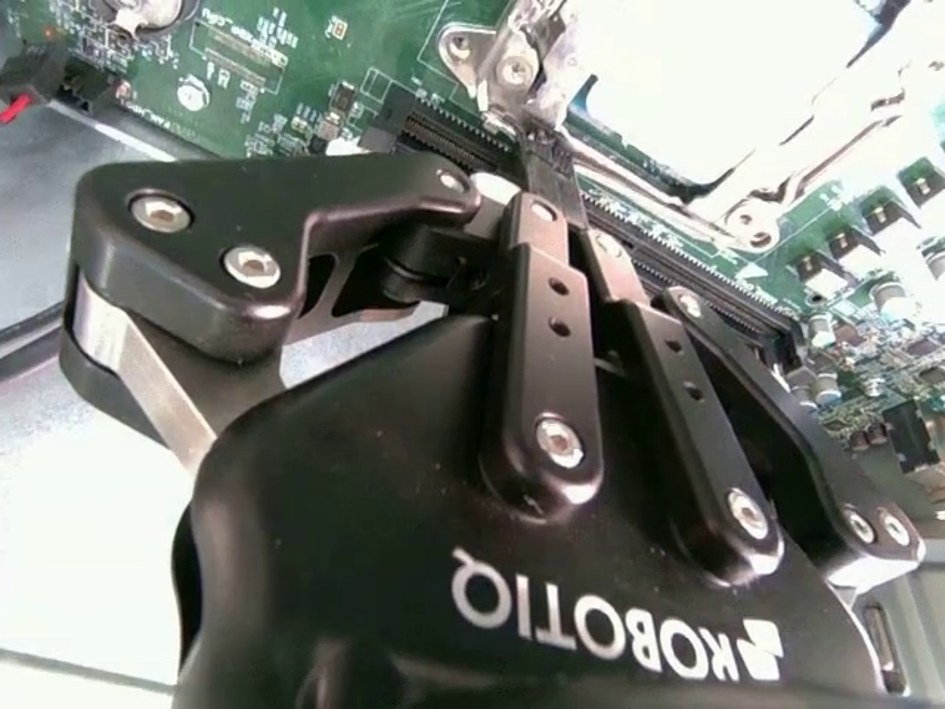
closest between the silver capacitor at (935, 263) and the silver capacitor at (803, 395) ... The silver capacitor at (935, 263).
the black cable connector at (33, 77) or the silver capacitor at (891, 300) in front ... The black cable connector.
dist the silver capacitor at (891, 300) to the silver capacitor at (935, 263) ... 1.3 cm.
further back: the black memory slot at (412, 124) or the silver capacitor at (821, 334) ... The silver capacitor.
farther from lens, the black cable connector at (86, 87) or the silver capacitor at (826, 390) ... The silver capacitor.
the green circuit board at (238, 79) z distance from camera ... 14.3 cm.
